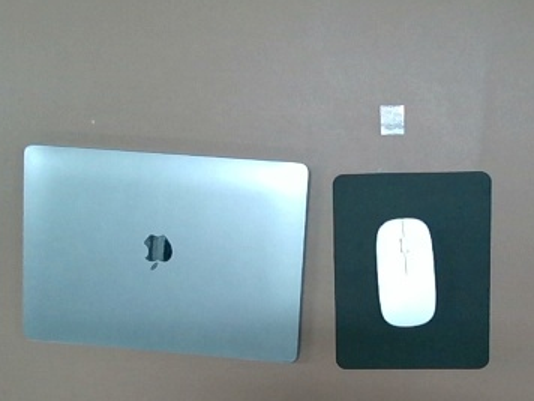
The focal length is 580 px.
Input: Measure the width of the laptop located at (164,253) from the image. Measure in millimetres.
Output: 209 mm, roughly.
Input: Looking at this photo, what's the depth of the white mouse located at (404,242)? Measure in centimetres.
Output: Depth: 61 cm.
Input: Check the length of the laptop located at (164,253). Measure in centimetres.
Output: 30 cm or so.
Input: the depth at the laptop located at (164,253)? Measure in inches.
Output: The depth is 24 in.
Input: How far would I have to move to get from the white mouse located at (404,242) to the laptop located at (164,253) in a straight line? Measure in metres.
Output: Approximately 0.25 m.
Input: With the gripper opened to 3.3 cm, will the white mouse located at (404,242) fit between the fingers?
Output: No
